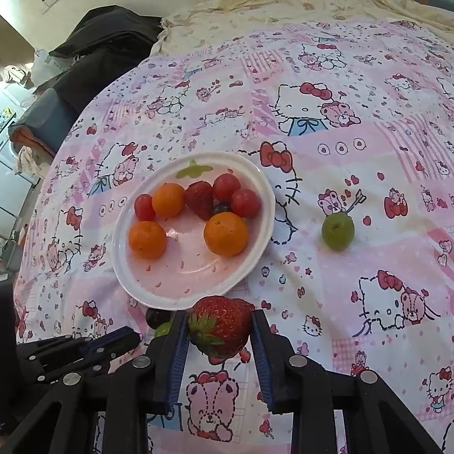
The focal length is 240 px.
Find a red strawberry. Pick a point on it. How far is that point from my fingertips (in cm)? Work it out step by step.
Where the fingertips would meet: at (221, 322), depth ~ 12.9 cm
Red strawberry: at (198, 195), depth ~ 25.8 cm
Ahead = object depth - fingertip depth = 25.8 - 12.9 = 12.9 cm
Right of the fingertips ~ -2.5 cm
Down from the fingertips ~ -10.4 cm
Straight-line distance = sqrt(ahead**2 + right**2 + down**2) = sqrt(12.9**2 + (-2.5)**2 + (-10.4)**2) = 16.8 cm
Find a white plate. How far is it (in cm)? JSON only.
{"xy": [187, 274], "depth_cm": 25.5}
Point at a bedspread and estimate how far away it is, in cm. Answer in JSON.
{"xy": [371, 121], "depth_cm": 21.3}
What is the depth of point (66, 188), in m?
0.372
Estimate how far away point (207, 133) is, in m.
0.309
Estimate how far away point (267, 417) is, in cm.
14.6
